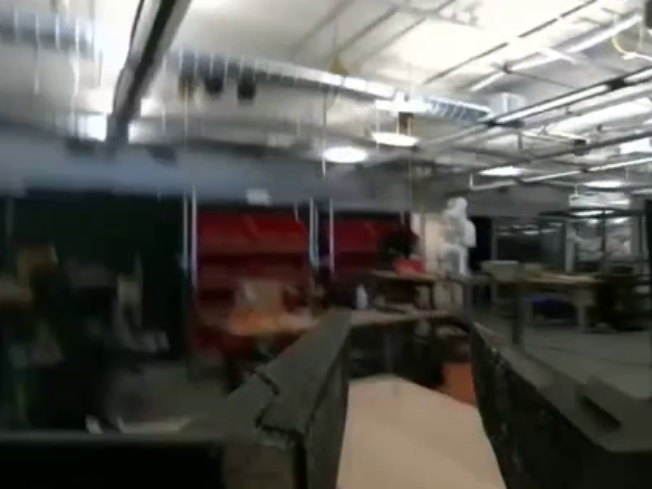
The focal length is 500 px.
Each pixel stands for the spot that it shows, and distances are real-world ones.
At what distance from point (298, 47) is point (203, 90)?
0.865 metres

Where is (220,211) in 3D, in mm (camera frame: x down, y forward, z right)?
(-287, 4363, -900)

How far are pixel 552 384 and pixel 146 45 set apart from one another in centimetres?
263.9

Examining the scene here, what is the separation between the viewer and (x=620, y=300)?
553.1cm

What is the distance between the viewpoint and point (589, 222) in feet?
18.241

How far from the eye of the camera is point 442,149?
5.392 meters

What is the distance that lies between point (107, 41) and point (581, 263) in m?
5.141

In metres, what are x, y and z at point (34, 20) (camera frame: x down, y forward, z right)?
(-1.342, 3.068, -1.741)

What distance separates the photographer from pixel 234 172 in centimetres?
475.0

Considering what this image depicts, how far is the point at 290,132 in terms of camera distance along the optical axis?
495.7cm

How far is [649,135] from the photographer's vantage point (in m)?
4.815

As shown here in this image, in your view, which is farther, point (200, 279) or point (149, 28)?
point (200, 279)

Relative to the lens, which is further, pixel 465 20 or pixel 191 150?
pixel 191 150

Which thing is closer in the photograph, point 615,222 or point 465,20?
point 465,20

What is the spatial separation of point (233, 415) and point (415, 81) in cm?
456.2

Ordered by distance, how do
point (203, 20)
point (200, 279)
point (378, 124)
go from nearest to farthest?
point (203, 20), point (200, 279), point (378, 124)

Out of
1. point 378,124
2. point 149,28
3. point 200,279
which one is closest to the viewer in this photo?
point 149,28

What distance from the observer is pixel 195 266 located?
4.162 metres

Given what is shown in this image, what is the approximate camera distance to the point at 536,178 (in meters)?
5.562

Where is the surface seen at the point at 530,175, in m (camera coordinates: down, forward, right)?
(-0.778, 5.511, 2.309)

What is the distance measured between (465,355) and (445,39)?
89.28 inches

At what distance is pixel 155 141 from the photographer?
4614 mm

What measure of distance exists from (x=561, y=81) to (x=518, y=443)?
4890 mm
